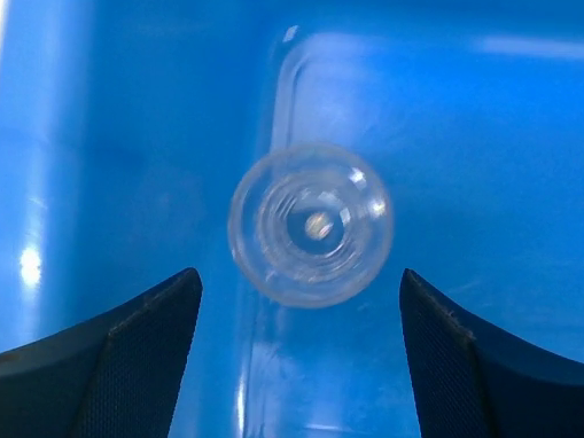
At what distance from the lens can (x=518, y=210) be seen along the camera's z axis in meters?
0.232

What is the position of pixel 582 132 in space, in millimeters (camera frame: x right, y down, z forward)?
(153, -46, 228)

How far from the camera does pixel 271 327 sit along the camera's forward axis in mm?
245

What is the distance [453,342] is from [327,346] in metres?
0.163

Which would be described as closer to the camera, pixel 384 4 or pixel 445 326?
pixel 445 326

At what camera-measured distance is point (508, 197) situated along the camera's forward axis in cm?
23.3

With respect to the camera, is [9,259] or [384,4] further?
[384,4]

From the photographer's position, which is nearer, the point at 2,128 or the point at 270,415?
the point at 2,128

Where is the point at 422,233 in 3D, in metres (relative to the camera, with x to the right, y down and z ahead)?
(0.070, 0.008, 0.237)

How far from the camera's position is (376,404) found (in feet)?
0.789

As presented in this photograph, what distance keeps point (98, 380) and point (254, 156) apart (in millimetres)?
169

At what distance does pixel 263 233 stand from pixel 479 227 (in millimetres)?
114

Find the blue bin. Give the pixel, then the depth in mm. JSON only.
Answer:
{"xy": [545, 178], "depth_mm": 231}

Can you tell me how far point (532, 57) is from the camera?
0.230 metres

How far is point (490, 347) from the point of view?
0.081 m

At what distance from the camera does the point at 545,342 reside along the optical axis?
0.231 m

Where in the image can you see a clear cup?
(310, 224)

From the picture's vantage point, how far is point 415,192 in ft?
0.779

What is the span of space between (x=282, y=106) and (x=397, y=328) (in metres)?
0.134
